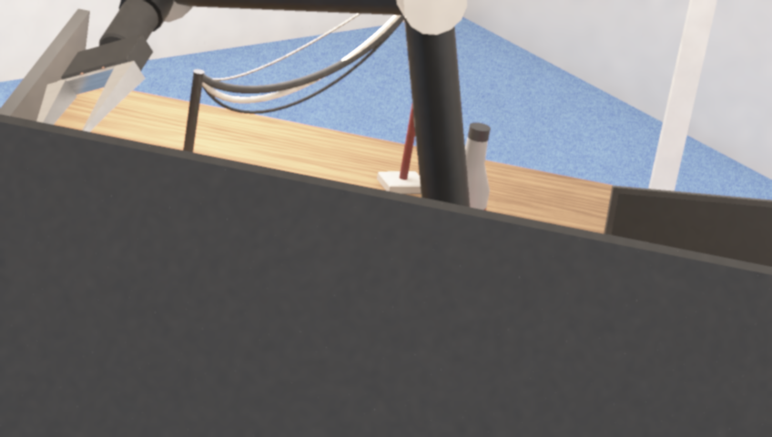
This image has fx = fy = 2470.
What's the distance from my viewpoint to pixel (335, 21)? 6.20 meters.
What's the distance from my viewpoint to pixel (357, 209)? 2.54 meters.
What's the distance from my viewpoint to pixel (415, 157)? 3.89 meters.
